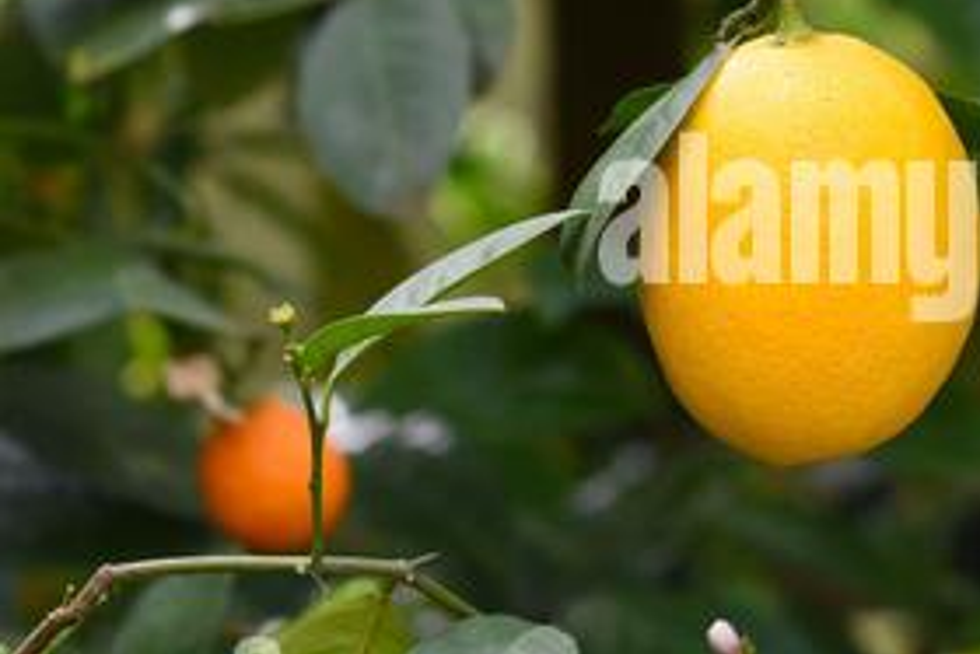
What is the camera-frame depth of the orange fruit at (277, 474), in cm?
93.5
